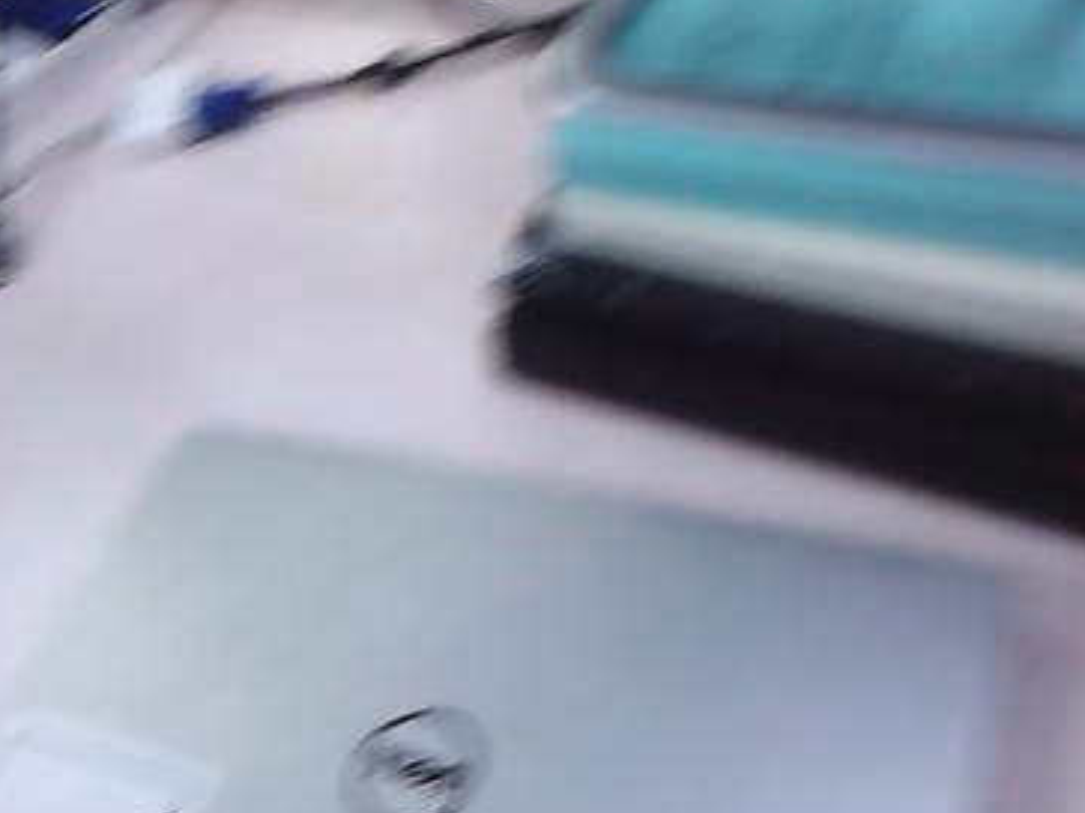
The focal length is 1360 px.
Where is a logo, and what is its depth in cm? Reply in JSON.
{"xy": [410, 769], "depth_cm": 43.1}
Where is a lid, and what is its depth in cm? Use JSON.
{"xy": [626, 724], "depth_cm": 42.4}
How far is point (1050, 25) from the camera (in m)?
0.461
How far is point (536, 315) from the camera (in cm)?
53.1
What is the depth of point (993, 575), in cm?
42.6
